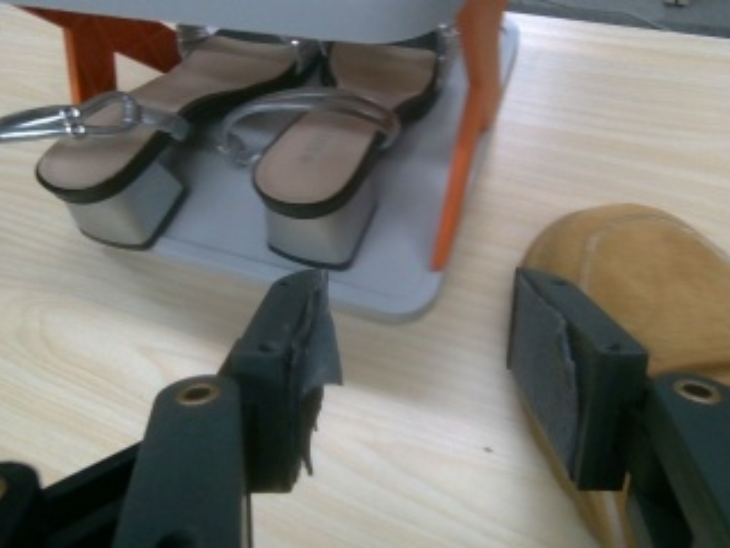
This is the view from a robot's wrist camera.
How far away from the viewer does the spot at pixel (336,416) sit?
[A] 15.3 in
[B] 9.3 in
Answer: B
So how far away from us is the spot at pixel (144,42) in this picture?
[A] 7.7 in
[B] 13.1 in
Answer: B
How far away does the spot at pixel (128,76) sit from the point where this was shot?
[A] 30.0 in
[B] 21.4 in
[C] 15.3 in
Answer: C
How far is the spot at pixel (299,455) from me, looking through this camera?
[A] 3.1 in
[B] 1.5 in
Answer: A
Given the spot at pixel (213,188) and the spot at pixel (183,51), return the one closer to the camera.
[A] the spot at pixel (183,51)
[B] the spot at pixel (213,188)
Answer: B
Depth of the spot at pixel (315,222) from the viewer?
[A] 42.8 in
[B] 15.8 in
[C] 9.6 in
[D] 26.0 in
Answer: C
